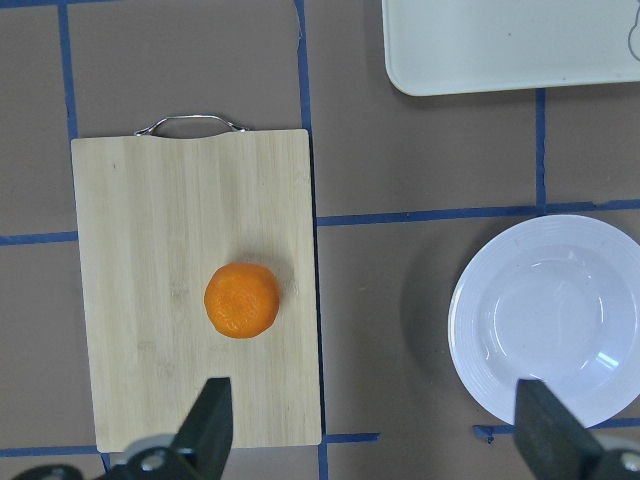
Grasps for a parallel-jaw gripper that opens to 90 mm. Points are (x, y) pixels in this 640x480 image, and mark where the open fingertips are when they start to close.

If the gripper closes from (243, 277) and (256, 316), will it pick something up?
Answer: No

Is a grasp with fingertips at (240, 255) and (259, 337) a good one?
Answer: Yes

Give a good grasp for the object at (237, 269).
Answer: [[206, 269], [280, 326]]

